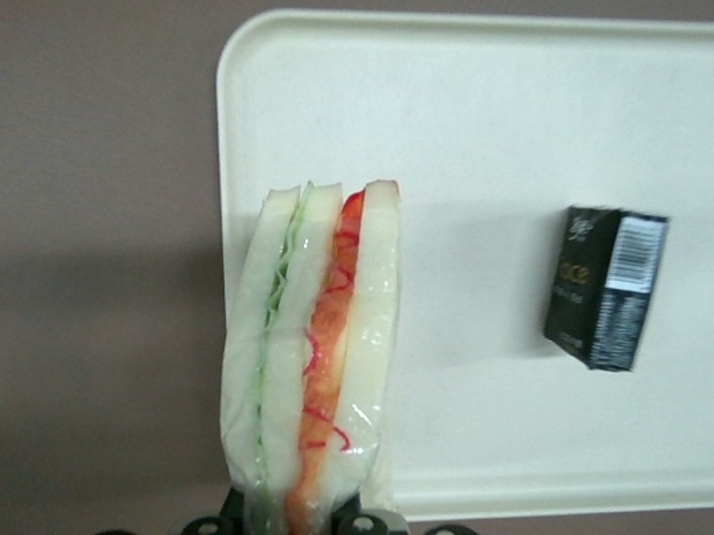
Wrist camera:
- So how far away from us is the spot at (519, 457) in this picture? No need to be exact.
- 12 inches.
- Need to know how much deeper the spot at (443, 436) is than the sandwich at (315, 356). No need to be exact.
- 6 inches.
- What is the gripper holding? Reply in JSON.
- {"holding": "wrapped sandwich"}
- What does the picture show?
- A wrapped sandwich is held by a gripper over the edge of a white tray that has a small black box on it.
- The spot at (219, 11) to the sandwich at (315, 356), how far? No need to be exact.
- 8 inches.
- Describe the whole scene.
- A white tray with rounded corners rests on a plain brownish-grey surface. A small black box with a barcode label sits on the right side of the tray. At the bottom left, a black gripper holds a layered sandwich with green and red fillings in clear wrapping.
